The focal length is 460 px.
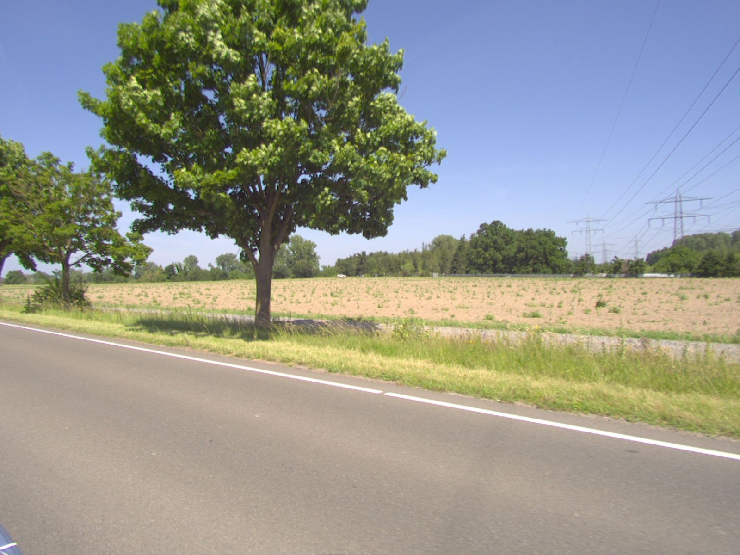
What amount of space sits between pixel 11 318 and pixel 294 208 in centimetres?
1577

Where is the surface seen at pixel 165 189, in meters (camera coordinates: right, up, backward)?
(-5.73, 2.40, -12.54)

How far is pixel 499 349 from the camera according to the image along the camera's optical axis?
9260 mm

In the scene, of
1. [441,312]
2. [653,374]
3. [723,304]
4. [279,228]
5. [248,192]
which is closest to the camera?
[653,374]

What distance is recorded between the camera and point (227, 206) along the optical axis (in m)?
12.7

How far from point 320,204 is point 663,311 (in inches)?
811

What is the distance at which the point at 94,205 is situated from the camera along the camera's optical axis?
22271 mm

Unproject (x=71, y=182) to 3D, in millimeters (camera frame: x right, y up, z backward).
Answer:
(-15429, 4786, -22789)

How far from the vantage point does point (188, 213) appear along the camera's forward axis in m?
13.9

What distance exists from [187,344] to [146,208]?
6057 millimetres

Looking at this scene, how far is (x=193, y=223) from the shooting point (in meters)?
15.5

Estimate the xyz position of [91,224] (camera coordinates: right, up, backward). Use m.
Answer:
(-16.31, 3.02, -25.91)

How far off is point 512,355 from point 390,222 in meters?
7.38

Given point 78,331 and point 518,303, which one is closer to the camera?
point 78,331

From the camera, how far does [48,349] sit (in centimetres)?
1035

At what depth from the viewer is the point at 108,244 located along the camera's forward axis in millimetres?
26589

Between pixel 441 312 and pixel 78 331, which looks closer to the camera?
pixel 78 331

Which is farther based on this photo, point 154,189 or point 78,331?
point 78,331

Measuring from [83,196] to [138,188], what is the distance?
38.1ft

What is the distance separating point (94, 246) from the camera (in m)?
25.0

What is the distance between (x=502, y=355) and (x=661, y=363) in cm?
247

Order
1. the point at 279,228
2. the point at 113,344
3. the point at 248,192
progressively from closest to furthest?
1. the point at 113,344
2. the point at 248,192
3. the point at 279,228

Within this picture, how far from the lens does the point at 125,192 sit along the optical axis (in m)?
12.7
